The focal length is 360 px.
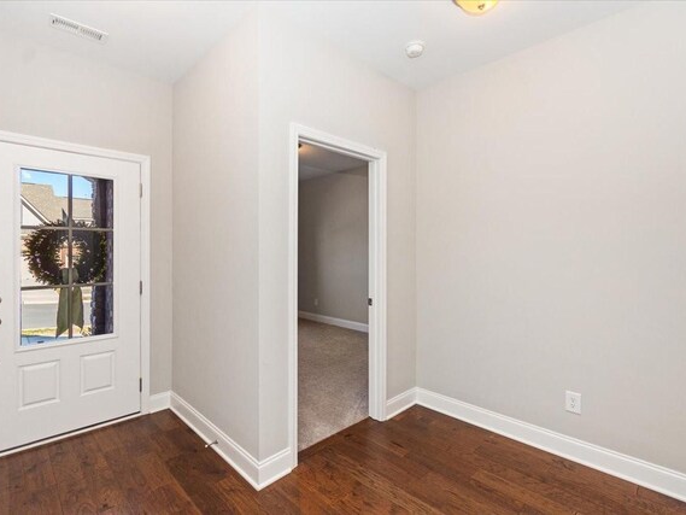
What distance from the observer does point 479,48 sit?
2.57 metres

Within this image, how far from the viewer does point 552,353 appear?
2493mm

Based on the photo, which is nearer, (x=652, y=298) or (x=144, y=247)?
(x=652, y=298)

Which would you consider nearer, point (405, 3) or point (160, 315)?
point (405, 3)

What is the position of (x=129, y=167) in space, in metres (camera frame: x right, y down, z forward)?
(-1.72, -0.73, 2.79)

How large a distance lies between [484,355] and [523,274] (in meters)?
0.70

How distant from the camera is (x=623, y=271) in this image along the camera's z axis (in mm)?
2222

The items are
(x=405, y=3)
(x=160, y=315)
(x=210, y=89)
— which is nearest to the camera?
(x=405, y=3)

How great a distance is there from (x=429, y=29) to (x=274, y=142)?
50.7 inches

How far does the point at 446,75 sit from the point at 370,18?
0.98 metres

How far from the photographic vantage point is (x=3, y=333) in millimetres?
2271

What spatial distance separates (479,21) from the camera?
89.7 inches

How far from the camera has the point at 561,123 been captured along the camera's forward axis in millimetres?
2435

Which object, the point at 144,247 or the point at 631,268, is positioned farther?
the point at 144,247

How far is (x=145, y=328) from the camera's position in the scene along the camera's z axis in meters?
2.87

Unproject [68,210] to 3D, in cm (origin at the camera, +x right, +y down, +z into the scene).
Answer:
(-201, -34, 252)

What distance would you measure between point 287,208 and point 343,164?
12.5ft

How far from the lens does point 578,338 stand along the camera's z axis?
2.39m

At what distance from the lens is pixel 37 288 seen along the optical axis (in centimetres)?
240

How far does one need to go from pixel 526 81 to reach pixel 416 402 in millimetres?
2700

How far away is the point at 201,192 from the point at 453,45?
209 cm

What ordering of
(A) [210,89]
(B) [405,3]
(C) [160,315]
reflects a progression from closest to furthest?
1. (B) [405,3]
2. (A) [210,89]
3. (C) [160,315]

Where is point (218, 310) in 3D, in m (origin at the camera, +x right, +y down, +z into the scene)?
(-0.86, 0.37, 2.42)
